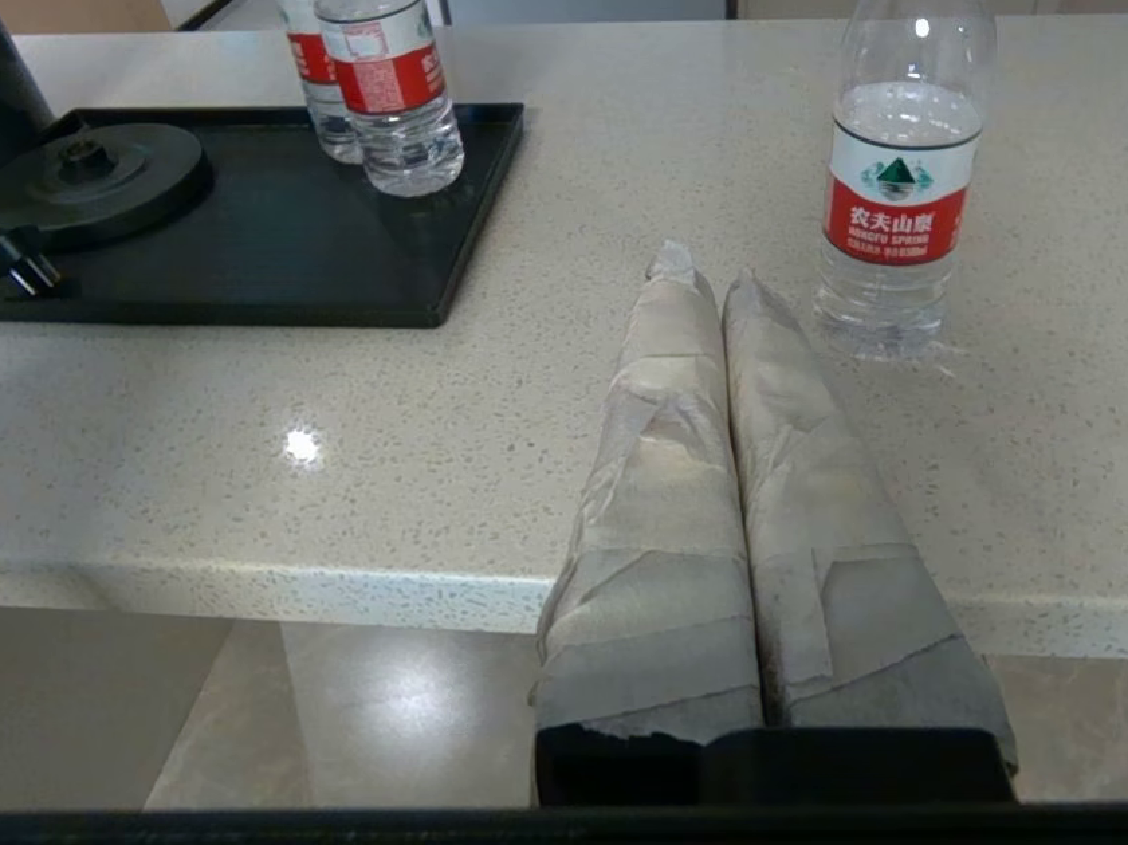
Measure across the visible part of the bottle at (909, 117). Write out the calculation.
Actual size ≈ 5.9 cm
Opposite edges: (833, 109), (982, 125)
Apparent size = √((982 − 833)² + (125 − 109)²) = 150 px
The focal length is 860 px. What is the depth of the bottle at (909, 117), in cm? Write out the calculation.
Distance from the camera = focal length × actual size ÷ apparent size = 860 × 5.9 ÷ 150 = 33.8 cm
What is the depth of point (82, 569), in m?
0.357
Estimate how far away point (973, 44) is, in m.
0.324
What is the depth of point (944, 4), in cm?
31.8
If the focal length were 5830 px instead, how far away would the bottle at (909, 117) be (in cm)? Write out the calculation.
Distance from the camera = focal length × actual size ÷ apparent size = 5830 × 5.9 ÷ 150 = 229.3 cm
